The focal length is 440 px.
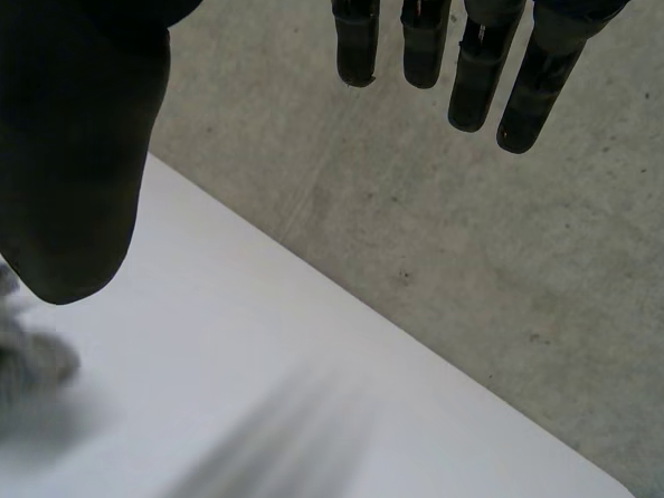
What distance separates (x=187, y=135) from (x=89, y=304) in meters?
0.431

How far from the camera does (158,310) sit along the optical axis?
0.482 meters

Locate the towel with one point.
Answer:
(11,353)

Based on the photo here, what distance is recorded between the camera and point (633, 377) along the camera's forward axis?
0.586 m

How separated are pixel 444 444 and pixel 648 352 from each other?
309 millimetres

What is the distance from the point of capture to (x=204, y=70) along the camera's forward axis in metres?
0.753

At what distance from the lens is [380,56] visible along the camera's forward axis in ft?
2.097

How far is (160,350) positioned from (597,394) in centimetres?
57.4

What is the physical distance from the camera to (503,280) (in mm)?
628

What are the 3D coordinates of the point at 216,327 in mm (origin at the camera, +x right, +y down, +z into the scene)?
(-130, 89, 501)

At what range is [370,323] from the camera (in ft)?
2.182

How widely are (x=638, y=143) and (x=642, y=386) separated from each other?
0.323 m

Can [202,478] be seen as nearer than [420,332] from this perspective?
Yes

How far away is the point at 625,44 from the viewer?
52.9 cm

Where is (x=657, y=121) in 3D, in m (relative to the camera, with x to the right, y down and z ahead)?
(0.402, -0.158, 0.529)

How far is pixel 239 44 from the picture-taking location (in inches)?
28.33

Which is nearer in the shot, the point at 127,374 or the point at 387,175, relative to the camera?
the point at 127,374
